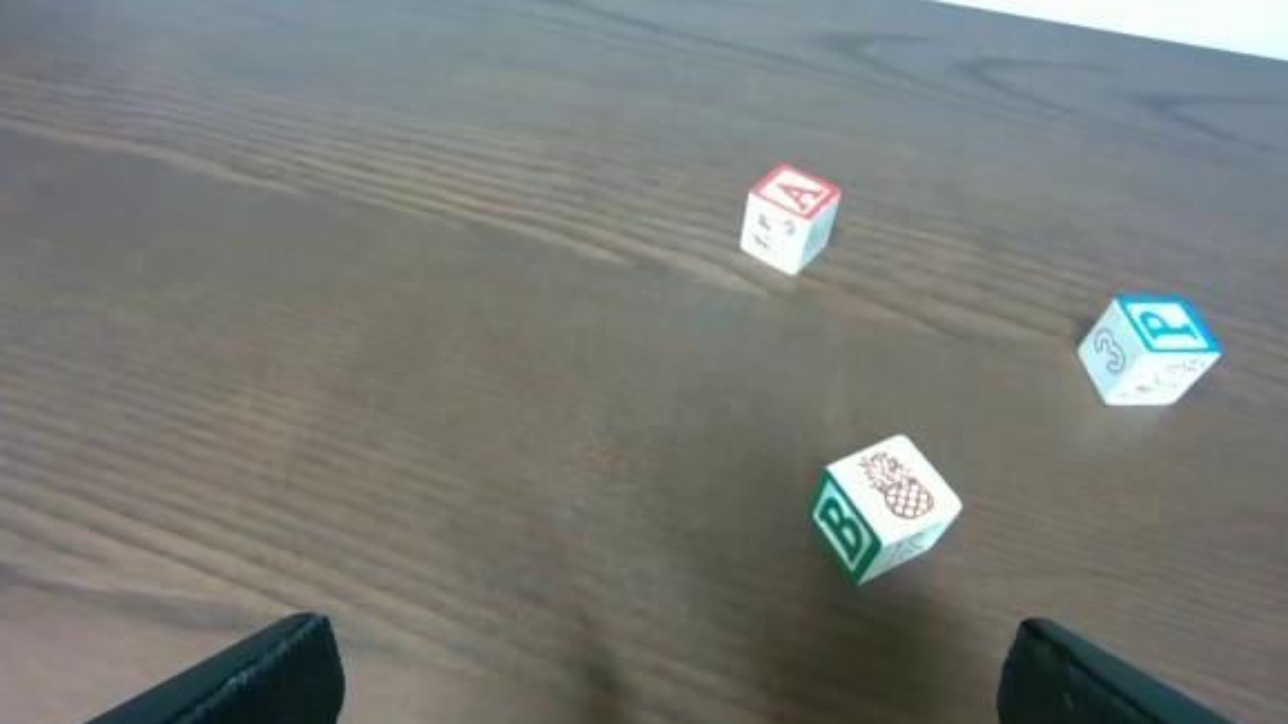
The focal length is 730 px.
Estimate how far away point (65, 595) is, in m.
0.210
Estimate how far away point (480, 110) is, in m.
0.384
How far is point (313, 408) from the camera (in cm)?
25.7
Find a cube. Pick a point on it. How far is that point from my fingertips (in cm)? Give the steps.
Where the fingertips would meet: pixel (658, 656), depth ≈ 9.5 cm
Cube: pixel (885, 500), depth ≈ 21.2 cm
Forward = object depth - fingertip depth = 21.2 - 9.5 = 11.7 cm
Right of the fingertips ≈ 6.6 cm
Down from the fingertips ≈ -0.5 cm
Distance = √(forward² + right² + down²) = √(11.7² + 6.6² + (-0.5)²) = 13.4 cm
